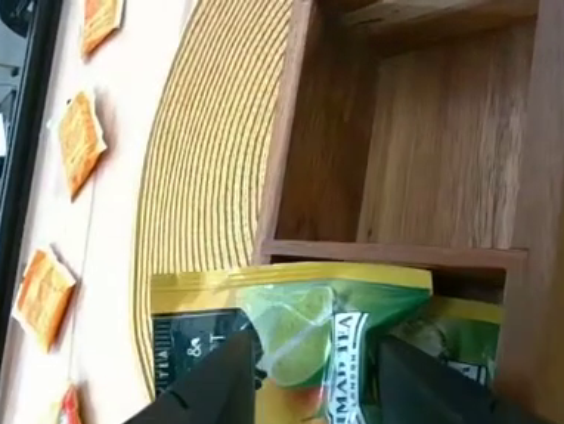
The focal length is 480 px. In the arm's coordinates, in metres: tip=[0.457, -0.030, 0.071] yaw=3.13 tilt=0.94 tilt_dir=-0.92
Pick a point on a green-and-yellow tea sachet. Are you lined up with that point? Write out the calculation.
Green-and-yellow tea sachet: pixel (318, 302)
Going straight down, the gripper lands at: (328, 355)
Error right in the picture: about -0.002 m
Error up in the picture: about 0.014 m
Picture right, in the arm's axes = (cos(yaw), sin(yaw)) = (cos(3.13), sin(3.13)) = (-1.000, 0.012)
Picture up, in the arm's axes = (-sin(yaw), cos(yaw)) = (-0.012, -1.000)
Move = error right * picture right + error up * picture up = -0.002 * (-1.000, 0.012) + 0.014 * (-0.012, -1.000) = (0.002, -0.014) m
Goal = tip + move = (0.457, -0.030) + (0.002, -0.014) = (0.459, -0.044) m
Length of the move = sqrt(0.002^2 + (-0.014)^2) = 0.014 m
Lined up (within 0.02 m)? 0.014 < 0.02, so yes
